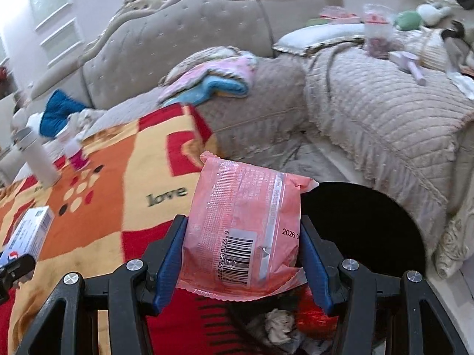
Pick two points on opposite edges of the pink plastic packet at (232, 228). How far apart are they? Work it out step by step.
True size ≈ 5.3 cm
Edge pixels: (188, 220), (298, 242)
Size in pixels = √((298 − 188)² + (242 − 220)²) = 112 px
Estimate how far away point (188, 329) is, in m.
0.143
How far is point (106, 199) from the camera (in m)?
0.316
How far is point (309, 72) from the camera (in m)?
1.080
